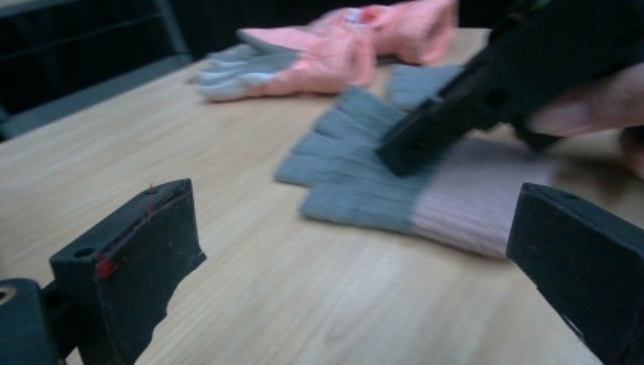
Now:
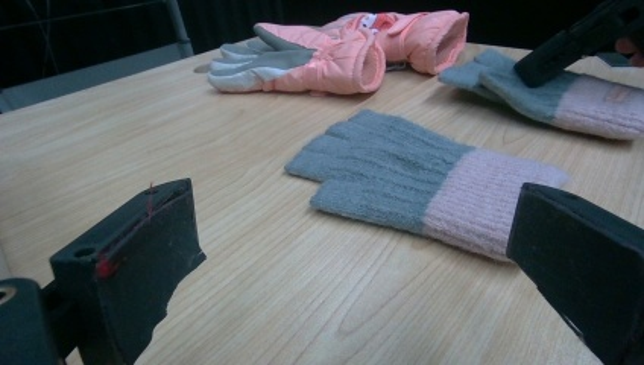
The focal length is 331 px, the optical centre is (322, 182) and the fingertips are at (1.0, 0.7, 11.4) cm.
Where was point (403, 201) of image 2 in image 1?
[391, 201]
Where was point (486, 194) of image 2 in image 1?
[476, 188]
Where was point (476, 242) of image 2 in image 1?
[467, 240]
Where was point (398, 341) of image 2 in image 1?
[389, 344]
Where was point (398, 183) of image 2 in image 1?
[386, 182]
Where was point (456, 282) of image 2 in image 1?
[447, 280]
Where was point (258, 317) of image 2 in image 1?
[249, 327]
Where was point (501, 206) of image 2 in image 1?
[492, 200]
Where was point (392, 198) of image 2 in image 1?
[380, 199]
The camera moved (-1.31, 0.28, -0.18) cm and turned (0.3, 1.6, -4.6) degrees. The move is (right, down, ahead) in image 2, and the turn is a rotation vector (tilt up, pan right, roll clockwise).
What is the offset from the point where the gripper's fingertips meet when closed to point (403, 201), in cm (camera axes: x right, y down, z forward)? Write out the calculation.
Same point in image 1: (391, 201)
Lens distortion: small
With the camera's turn undone = (391, 201) rotated by (-0.3, -1.6, 4.6) degrees = (380, 208)
Shift in x = 380 - 403 = -23 px
Pixels from centre = 380 - 322 = 58 px
Depth = (focal length * move right - pixels from centre * move ahead) / shift = (331 * (-1.31) - 58 * (-0.18)) / (-23) = (-433.61 - (-10.44)) / (-23) = -423.17 / (-23) = 18.4 cm
Right of the camera = (x - centre x) * depth / focal length = (403 - 322) * 18.4 / 331 = 4.5 cm
Down from the camera = (y - centre y) * depth / focal length = (201 - 182) * 18.4 / 331 = 1.1 cm
From the fingertips = (right, down, depth) - fingertips = (4.5, 1.1, 18.4) - (1.0, 0.7, 11.4) = (3.5, 0.4, 7.0) cm
If I closed now, would that point be between the fingertips? no
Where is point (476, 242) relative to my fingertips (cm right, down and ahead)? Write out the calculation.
Same point in image 1: (467, 240)
Lens distortion: small
With the camera's turn undone = (467, 240) rotated by (-0.3, -1.6, 4.6) degrees = (451, 252)
Shift in x = 451 - 476 = -25 px
Pixels from centre = 451 - 322 = 129 px
Depth = (focal length * move right - pixels from centre * move ahead) / shift = (331 * (-1.31) - 129 * (-0.18)) / (-25) = (-433.61 - (-23.22)) / (-25) = -410.39 / (-25) = 16.4 cm
Right of the camera = (x - centre x) * depth / focal length = (476 - 322) * 16.4 / 331 = 7.6 cm
Down from the camera = (y - centre y) * depth / focal length = (242 - 182) * 16.4 / 331 = 3.0 cm
From the fingertips = (right, down, depth) - fingertips = (7.6, 3.0, 16.4) - (1.0, 0.7, 11.4) = (6.6, 2.3, 5.0) cm
If I closed now, would that point be between the fingertips? no
